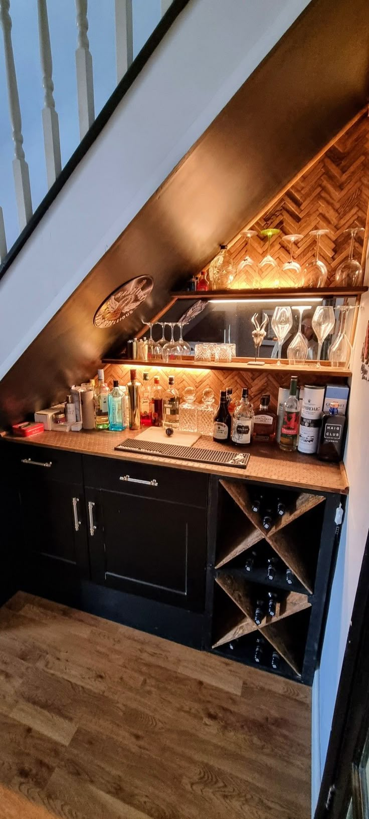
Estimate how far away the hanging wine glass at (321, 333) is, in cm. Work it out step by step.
Opposite edges: (318, 305), (318, 365)
Real size ≈ 25.6 cm
Size in pixels = 365 - 305 = 60 px
Focal length ≈ 350 px
Depth = focal length × real size / size in pixels = 350 × 25.6 / 60 = 149.3 cm
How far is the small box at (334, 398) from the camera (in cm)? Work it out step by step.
Opposite edges: (339, 385), (339, 414)
Real size ≈ 12.1 cm
Size in pixels = 414 - 385 = 29 px
Depth = focal length × real size / size in pixels = 350 × 12.1 / 29 = 146.0 cm
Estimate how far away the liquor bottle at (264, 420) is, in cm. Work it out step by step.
Opposite edges: (267, 394), (263, 441)
Real size ≈ 23.0 cm
Size in pixels = √((267 - 263)² + (441 - 394)²) = 47 px
Depth = focal length × real size / size in pixels = 350 × 23.0 / 47 = 171.3 cm
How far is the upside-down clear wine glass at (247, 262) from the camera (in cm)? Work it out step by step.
Opposite edges: (249, 229), (245, 288)
Real size ≈ 28.3 cm
Size in pixels = √((249 - 245)² + (288 - 229)²) = 59 px
Depth = focal length × real size / size in pixels = 350 × 28.3 / 59 = 167.9 cm
